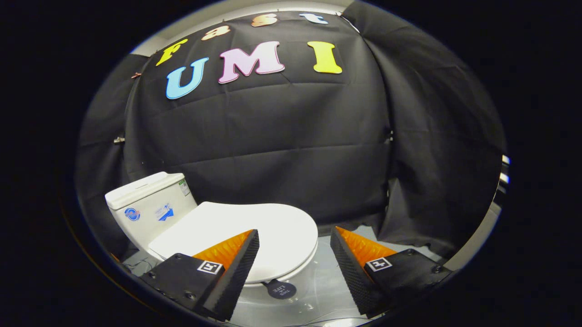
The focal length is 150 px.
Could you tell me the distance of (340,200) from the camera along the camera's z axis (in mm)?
814

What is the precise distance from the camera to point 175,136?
628 millimetres

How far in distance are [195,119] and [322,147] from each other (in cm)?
70.4

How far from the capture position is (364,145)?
29.37 inches

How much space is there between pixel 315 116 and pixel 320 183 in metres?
0.395

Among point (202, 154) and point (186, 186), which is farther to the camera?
point (202, 154)

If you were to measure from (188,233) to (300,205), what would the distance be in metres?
0.593

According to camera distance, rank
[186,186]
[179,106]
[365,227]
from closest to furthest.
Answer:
[186,186], [179,106], [365,227]

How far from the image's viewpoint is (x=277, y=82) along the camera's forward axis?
635mm

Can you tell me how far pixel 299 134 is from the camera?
70.9 centimetres

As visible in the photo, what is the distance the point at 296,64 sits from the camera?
23.98 inches

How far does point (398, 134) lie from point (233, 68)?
101.1 cm

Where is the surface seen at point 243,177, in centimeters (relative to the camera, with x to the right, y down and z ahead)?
(-25.7, 4.8, 72.6)

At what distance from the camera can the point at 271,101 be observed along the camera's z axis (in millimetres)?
658

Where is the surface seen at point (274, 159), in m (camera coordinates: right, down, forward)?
(-0.099, -0.056, 0.723)

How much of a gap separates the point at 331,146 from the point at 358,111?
0.277 m

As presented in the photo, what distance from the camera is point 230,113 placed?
25.65 inches

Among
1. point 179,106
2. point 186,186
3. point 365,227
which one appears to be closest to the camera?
point 186,186

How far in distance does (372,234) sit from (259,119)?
1.006 metres

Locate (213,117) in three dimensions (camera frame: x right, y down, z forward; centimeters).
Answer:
(-41.6, -30.7, 64.6)

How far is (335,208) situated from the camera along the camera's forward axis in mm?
823
